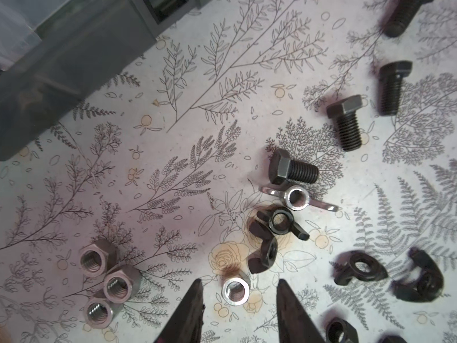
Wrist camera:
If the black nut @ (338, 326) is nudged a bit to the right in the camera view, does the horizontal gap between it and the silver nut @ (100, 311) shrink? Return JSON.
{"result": "no"}

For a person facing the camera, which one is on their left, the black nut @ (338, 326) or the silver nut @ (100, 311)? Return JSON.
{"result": "the black nut"}

